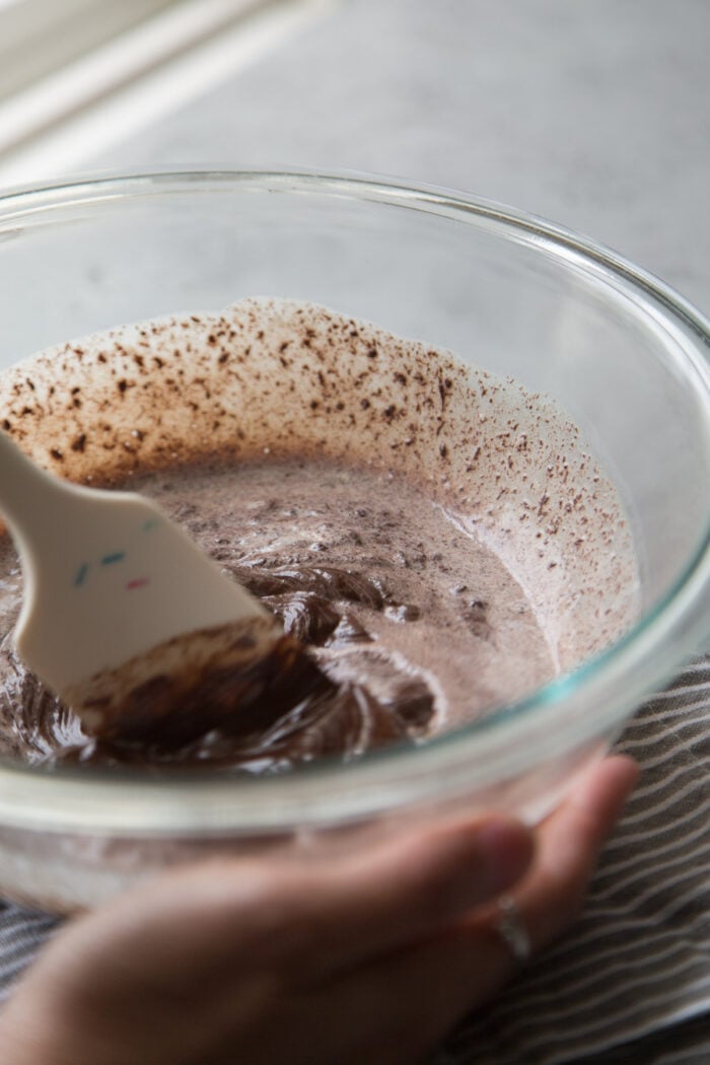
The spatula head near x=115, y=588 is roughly 5.4 cm across.
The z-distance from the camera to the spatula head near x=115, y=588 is 47.4 cm.
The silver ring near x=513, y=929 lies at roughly 42.3 cm from the camera.
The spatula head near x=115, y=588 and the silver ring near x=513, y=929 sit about 13.9 cm from each other.
